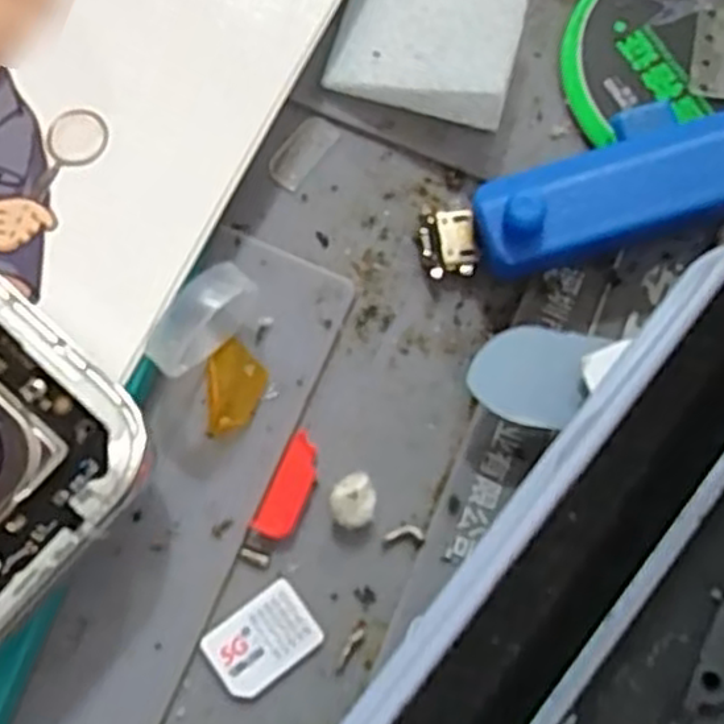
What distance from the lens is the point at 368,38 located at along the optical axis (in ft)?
0.38

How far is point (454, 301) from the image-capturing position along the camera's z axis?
0.373 ft

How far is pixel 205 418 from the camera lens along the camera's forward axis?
11.0cm

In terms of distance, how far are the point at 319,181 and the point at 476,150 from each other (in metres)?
0.02

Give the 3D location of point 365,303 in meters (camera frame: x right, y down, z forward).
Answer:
(0.001, -0.008, 0.114)

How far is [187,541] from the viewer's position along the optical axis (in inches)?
4.25

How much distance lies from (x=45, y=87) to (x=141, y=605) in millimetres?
66

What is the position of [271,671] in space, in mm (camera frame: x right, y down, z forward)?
(-11, 36, 106)

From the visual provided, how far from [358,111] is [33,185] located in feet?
0.14

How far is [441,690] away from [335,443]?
0.04 metres

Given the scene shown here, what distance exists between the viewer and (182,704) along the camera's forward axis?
105 millimetres

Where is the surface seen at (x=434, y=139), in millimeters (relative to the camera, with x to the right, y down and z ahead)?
(10, -31, 117)

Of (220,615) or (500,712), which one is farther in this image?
(220,615)

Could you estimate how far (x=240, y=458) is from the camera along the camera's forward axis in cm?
10.9

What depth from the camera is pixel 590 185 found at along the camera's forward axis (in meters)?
0.11

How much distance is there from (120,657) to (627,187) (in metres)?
0.08

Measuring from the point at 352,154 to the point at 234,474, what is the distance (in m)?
0.04

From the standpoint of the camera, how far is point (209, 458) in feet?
0.36

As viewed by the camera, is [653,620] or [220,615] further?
[220,615]

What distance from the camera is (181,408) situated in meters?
0.11
